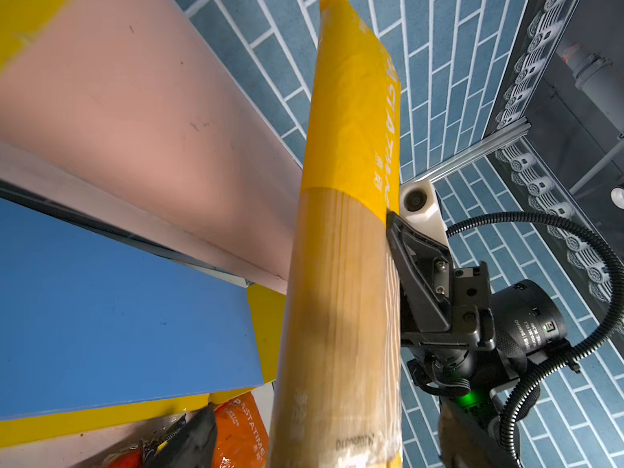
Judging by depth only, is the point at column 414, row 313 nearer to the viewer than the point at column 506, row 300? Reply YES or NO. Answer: YES
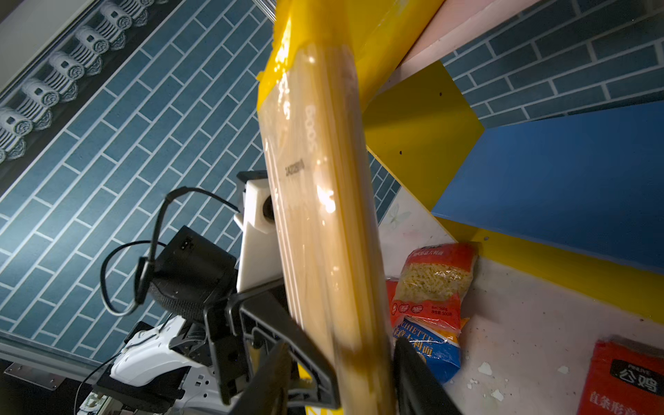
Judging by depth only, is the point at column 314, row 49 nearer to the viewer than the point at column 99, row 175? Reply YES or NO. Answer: YES
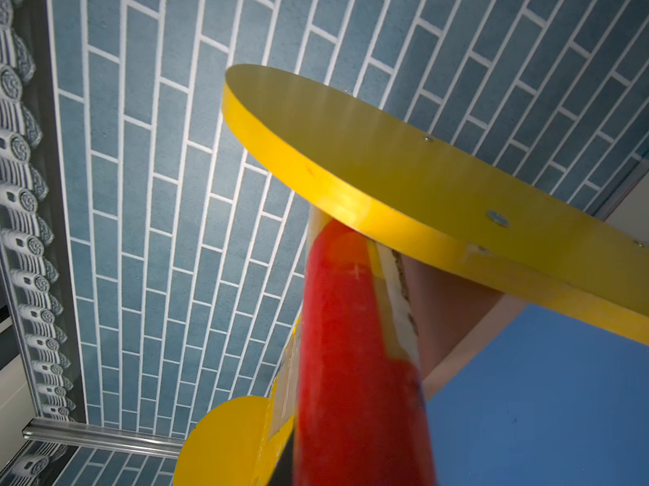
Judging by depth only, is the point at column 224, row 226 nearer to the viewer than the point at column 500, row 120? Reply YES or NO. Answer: NO
